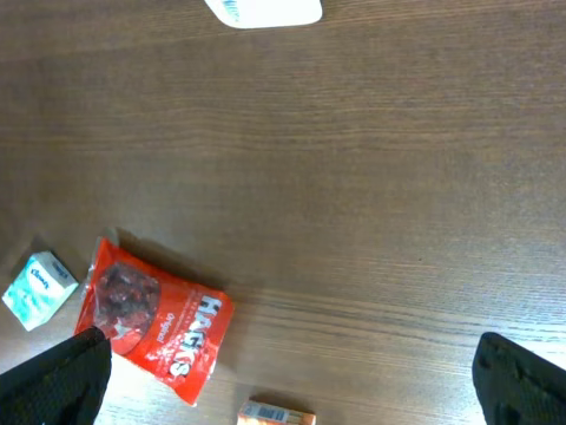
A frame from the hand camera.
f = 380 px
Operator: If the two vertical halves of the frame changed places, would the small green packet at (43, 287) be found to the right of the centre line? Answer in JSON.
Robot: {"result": "yes"}
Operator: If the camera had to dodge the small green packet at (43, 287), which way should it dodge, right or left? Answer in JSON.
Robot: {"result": "right"}
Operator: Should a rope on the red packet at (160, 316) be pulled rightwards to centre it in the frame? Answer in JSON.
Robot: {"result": "yes"}
